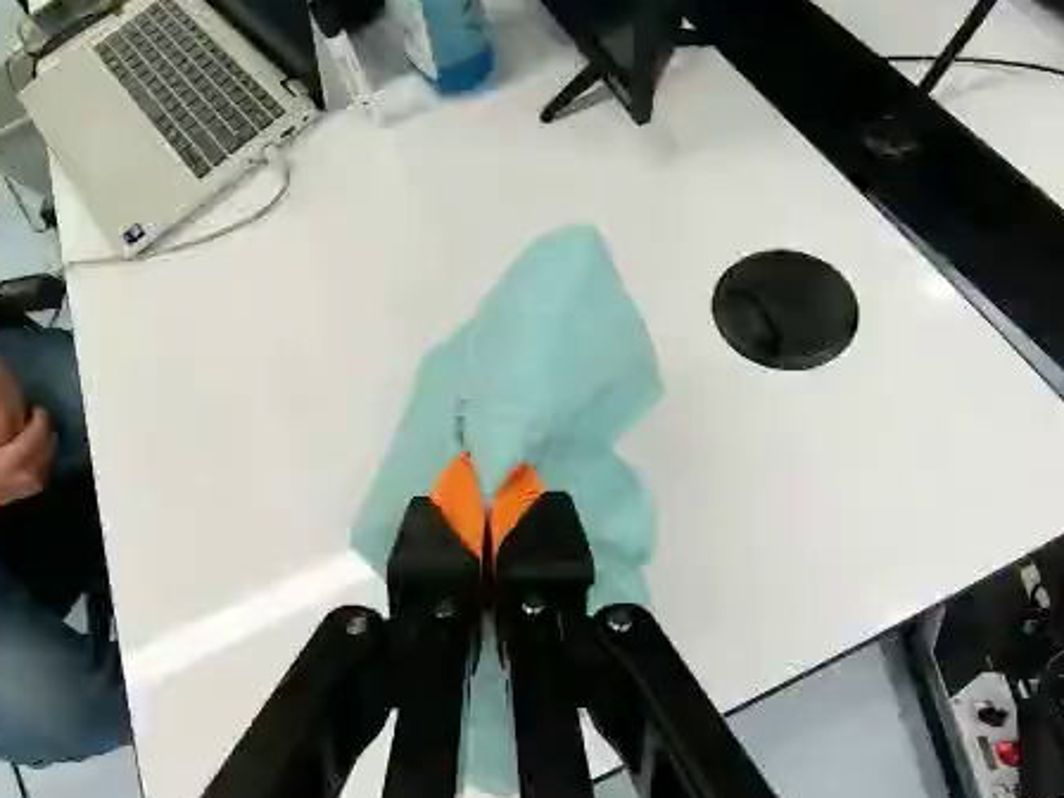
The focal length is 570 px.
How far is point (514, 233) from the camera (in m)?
0.444
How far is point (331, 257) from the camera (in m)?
0.467
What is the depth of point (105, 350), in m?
0.472
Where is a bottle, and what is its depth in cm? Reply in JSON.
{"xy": [442, 24], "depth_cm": 44.8}
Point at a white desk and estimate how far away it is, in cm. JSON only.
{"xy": [260, 333], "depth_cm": 45.2}
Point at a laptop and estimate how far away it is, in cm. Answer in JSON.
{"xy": [179, 81], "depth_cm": 56.5}
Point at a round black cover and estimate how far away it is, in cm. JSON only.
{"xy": [787, 312], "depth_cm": 38.3}
